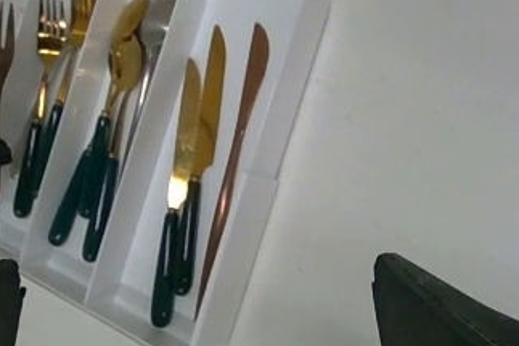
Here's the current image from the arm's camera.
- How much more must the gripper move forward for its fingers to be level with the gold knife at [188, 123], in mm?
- 254 millimeters
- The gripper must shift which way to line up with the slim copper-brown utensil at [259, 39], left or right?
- Right
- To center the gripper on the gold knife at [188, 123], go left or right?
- Left
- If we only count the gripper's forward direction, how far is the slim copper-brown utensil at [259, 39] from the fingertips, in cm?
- 28.4 centimeters
